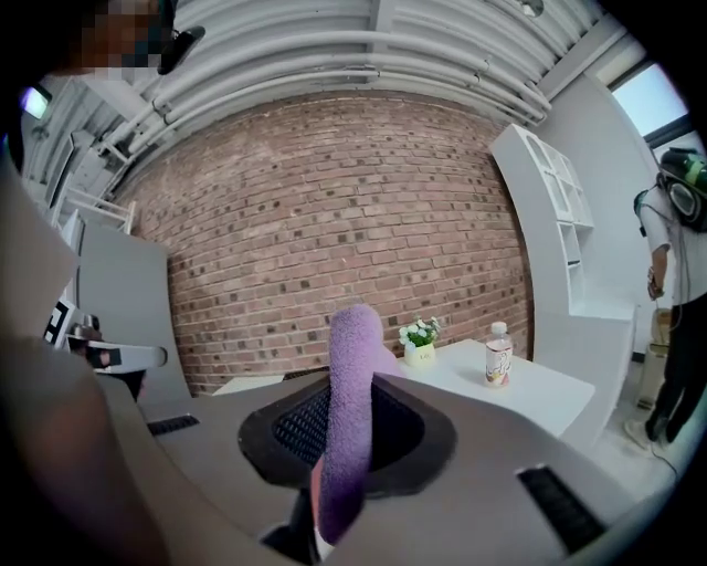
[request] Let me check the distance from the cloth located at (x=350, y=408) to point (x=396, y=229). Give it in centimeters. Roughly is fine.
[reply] 79 centimeters.
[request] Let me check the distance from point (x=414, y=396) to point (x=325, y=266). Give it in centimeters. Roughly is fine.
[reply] 70 centimeters.
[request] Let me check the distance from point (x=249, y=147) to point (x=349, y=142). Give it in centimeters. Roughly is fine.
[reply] 60 centimeters.
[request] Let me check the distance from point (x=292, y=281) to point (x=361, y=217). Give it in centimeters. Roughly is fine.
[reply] 44 centimeters.
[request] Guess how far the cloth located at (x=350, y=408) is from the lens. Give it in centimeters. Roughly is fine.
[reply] 8 centimeters.
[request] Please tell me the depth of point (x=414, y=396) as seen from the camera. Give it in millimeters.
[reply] 70 millimeters.
